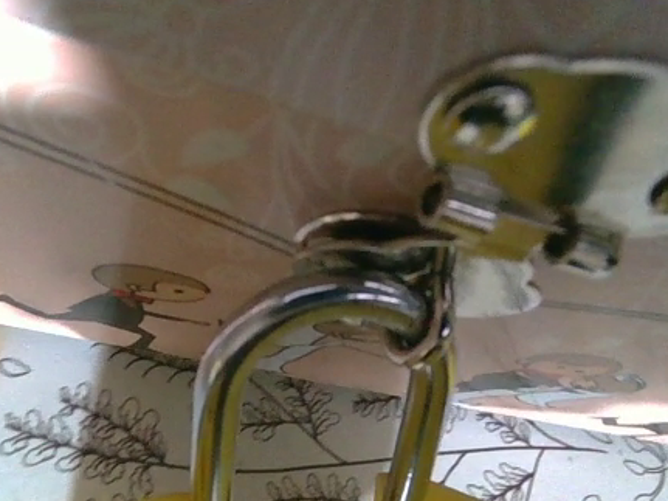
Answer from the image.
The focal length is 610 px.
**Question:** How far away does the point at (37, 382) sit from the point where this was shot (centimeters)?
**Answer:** 9.2 cm

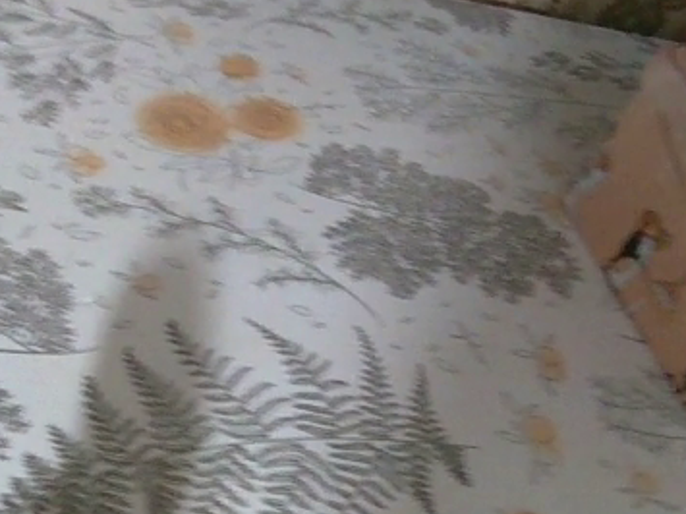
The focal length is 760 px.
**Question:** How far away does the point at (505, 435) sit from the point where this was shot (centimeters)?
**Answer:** 28.4 cm

